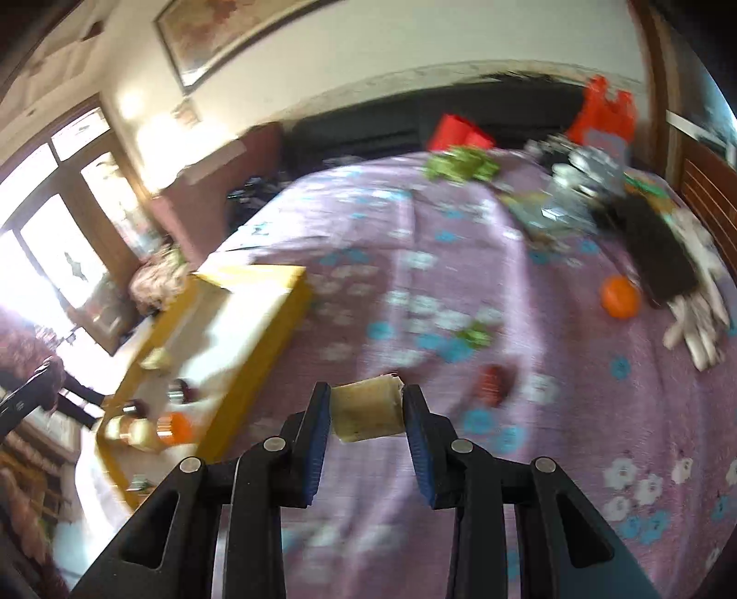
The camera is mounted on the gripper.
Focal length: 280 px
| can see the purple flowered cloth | true |
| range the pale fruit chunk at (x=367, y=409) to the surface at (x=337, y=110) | 1.647 m |
